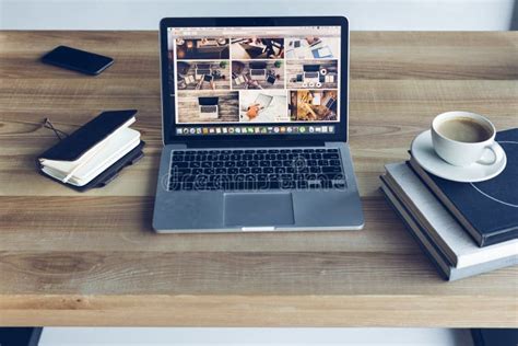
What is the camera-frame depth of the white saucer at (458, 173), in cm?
116.5
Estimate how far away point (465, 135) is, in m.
1.18
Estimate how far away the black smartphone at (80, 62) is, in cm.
164.7
